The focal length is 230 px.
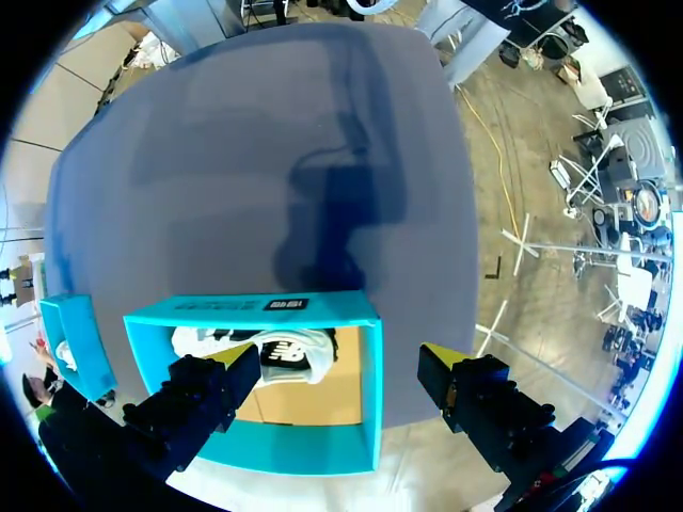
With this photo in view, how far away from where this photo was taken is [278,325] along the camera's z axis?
0.738 ft

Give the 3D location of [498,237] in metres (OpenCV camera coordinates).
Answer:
(1.015, -0.153, 1.176)

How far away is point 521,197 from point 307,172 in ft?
5.193

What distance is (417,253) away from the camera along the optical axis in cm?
36.6

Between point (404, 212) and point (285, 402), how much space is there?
41.9 cm

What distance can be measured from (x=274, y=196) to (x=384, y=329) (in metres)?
0.290

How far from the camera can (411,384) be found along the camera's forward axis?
1.270ft

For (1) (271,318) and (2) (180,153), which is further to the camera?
(2) (180,153)

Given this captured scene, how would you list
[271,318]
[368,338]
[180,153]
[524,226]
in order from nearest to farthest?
[271,318], [368,338], [180,153], [524,226]

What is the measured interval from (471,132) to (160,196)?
1607 mm

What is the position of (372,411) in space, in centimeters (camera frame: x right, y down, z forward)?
(4.6, 20.7, 26.0)

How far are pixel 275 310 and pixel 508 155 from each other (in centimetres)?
173.5

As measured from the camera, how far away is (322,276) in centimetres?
36.2

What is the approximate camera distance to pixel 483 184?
44.99 inches

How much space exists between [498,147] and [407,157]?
1.386 meters

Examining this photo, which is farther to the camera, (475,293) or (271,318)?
(475,293)

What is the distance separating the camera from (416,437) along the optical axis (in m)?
1.325

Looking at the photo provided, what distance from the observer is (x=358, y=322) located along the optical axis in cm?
22.8

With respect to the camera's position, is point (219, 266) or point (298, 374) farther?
point (219, 266)

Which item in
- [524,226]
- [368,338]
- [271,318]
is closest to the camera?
[271,318]

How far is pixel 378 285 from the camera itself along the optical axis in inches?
14.45

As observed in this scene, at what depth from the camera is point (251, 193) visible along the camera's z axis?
346mm

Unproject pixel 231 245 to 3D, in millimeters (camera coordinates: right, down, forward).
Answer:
(-184, -26, 351)
